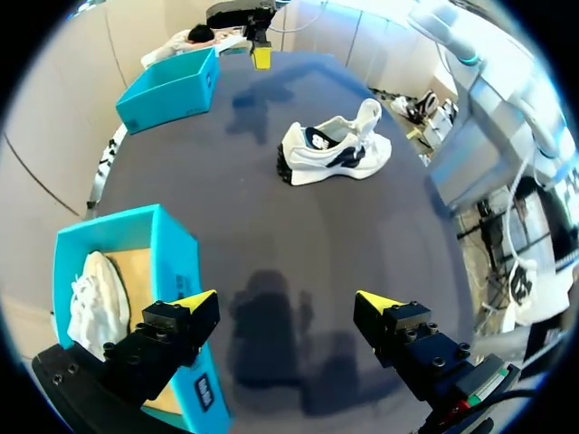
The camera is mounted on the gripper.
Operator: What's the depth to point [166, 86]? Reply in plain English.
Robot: Around 34.5 cm.
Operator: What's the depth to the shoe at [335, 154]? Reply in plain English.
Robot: Around 33.5 cm.
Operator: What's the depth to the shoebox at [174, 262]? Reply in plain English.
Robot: Around 21.9 cm.
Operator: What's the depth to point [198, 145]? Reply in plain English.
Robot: Around 42.3 cm.
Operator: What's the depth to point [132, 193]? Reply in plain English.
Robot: Around 35.4 cm.
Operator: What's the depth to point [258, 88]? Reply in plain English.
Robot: Around 55.4 cm.
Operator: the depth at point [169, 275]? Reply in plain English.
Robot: Close to 19.9 cm.
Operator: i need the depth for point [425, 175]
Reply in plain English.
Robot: Around 45.4 cm.
